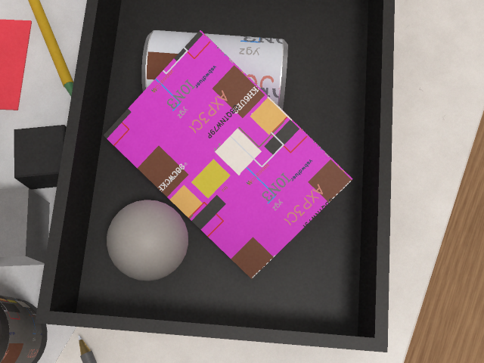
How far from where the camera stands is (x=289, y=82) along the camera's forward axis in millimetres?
578

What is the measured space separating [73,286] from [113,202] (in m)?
0.08

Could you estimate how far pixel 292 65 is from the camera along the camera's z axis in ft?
1.91

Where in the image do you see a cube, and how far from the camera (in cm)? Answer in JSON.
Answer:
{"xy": [38, 156], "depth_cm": 51.9}

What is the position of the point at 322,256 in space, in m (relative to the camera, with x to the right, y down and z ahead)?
(0.070, 0.066, 0.536)

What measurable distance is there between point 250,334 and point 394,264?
160mm

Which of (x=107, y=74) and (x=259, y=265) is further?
(x=107, y=74)

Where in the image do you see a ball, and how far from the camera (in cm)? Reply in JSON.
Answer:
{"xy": [147, 240], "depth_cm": 47.5}

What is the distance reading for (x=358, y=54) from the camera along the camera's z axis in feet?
1.92

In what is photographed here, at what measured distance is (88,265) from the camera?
53.6 cm

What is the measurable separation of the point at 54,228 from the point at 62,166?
1.93 inches

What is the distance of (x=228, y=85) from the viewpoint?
500 mm

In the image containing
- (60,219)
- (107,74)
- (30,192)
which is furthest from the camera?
(107,74)

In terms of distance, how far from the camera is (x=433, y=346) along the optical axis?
1166mm

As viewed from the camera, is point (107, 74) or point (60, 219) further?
point (107, 74)

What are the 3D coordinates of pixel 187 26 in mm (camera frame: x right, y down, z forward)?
(-52, -150, 593)

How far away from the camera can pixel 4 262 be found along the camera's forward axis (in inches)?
20.19

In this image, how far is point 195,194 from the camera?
0.51m

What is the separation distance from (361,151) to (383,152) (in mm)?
76
